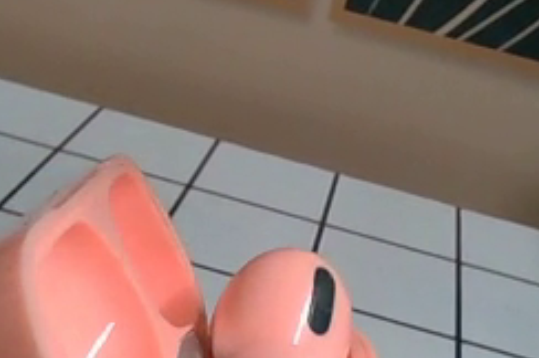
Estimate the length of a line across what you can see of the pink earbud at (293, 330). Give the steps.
True size ≈ 1.5 cm
Opposite edges: (210, 330), (350, 330)
Size in pixels = 350 - 210 = 140 px
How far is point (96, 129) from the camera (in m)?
0.68
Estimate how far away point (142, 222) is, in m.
0.10
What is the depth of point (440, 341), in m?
0.53
